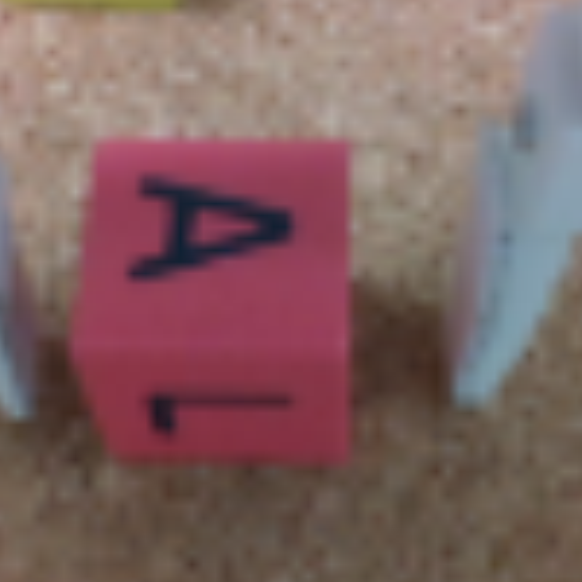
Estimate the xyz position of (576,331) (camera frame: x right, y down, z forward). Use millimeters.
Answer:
(44, 6, 191)

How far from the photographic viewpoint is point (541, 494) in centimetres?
17.6

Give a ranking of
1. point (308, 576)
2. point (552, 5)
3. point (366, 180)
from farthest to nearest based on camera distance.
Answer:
1. point (552, 5)
2. point (366, 180)
3. point (308, 576)

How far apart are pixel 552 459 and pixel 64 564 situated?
7.2 centimetres

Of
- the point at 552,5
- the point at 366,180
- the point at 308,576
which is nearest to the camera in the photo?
the point at 308,576

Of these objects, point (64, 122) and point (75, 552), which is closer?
point (75, 552)

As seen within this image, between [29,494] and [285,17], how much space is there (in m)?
0.102

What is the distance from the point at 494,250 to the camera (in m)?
0.168

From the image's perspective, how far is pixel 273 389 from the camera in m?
0.161

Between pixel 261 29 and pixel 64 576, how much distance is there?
108 millimetres

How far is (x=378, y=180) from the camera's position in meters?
0.208

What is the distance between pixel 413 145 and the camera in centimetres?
21.2

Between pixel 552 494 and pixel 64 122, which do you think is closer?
pixel 552 494

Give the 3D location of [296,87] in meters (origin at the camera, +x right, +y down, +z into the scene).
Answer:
(0.001, -0.036, 0.220)

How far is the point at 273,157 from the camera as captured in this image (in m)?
0.167

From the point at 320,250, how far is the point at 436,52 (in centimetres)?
7.8

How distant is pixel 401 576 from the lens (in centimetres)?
17.0

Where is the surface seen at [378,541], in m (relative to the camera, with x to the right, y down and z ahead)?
(0.012, 0.036, 0.173)

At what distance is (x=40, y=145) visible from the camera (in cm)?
21.4

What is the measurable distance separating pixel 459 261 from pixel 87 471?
6.4 centimetres

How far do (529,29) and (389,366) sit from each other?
0.247 ft

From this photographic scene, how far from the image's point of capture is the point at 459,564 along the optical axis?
0.560ft
